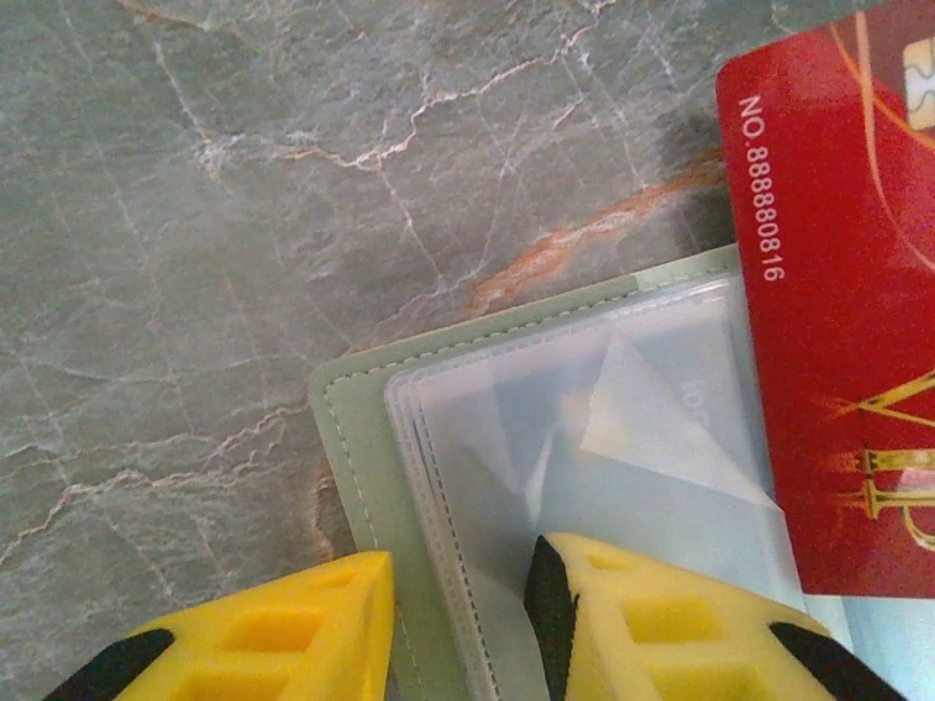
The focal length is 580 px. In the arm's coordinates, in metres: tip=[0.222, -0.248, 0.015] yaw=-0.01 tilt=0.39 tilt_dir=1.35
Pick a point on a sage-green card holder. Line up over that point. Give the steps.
Sage-green card holder: at (345, 438)
Going straight down, the gripper lands at: (465, 552)
Error right in the picture ≈ -0.020 m
Error up in the picture ≈ 0.020 m
Picture right, in the arm's axes = (cos(yaw), sin(yaw)) = (cos(-0.01), sin(-0.01)) = (1.000, -0.010)
Picture up, in the arm's axes = (-sin(yaw), cos(yaw)) = (0.010, 1.000)
Move = error right * picture right + error up * picture up = -0.020 * (1.000, -0.010) + 0.020 * (0.010, 1.000) = (-0.020, 0.020) m
New position = tip + move = (0.222, -0.248) + (-0.020, 0.020) = (0.202, -0.228) m
Distance to move = sqrt((-0.020)^2 + 0.020^2) = 0.028 m
Lined up to begin with (within 0.02 m)? 0.028 >= 0.02, so no
